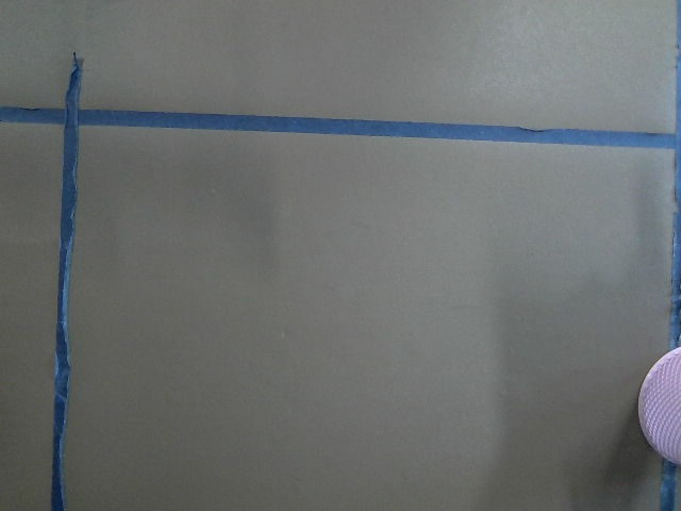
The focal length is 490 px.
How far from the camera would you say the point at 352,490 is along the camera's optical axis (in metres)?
0.322

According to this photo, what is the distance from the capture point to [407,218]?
0.324 m

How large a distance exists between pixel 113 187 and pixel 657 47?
14.61 inches

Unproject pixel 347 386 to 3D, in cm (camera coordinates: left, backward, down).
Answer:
(-0.4, -32.2, 8.4)

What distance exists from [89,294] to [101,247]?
0.031 meters

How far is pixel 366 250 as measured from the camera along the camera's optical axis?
0.324 metres

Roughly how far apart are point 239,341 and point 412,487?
14.7 centimetres

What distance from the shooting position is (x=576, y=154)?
1.074 feet

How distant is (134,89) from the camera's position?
32.1 cm

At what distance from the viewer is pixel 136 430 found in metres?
0.319

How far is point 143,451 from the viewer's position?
31.9 cm

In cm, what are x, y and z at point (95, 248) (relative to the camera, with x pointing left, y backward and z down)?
(15.9, -31.9, -0.6)

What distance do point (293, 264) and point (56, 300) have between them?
0.504 feet

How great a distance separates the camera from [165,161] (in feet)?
1.052

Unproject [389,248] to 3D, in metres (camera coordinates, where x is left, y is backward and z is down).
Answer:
(-0.032, -0.324, -0.006)

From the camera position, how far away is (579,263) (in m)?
0.327

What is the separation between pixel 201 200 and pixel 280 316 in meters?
0.091

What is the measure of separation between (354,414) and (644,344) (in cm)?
19.8
